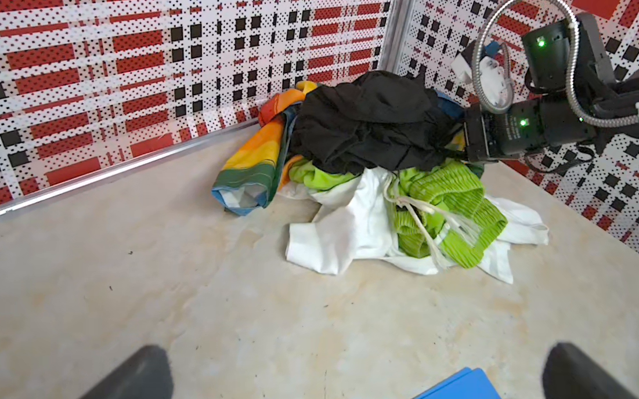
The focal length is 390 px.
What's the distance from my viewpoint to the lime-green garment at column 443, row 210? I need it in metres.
I'd estimate 0.504 m.
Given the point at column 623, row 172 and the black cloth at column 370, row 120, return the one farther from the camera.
The point at column 623, row 172 is farther.
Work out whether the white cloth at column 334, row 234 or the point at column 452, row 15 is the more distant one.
My answer is the point at column 452, row 15.
